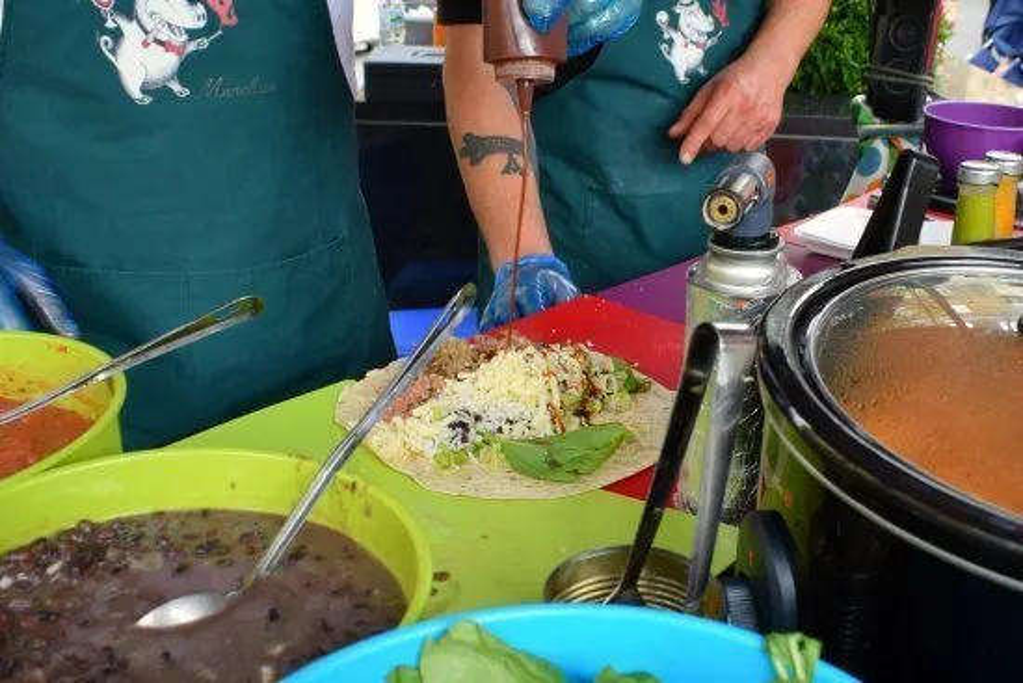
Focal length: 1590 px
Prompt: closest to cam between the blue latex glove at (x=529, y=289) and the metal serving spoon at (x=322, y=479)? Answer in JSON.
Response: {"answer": "metal serving spoon"}

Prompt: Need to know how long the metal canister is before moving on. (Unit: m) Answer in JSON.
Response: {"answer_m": 0.26}

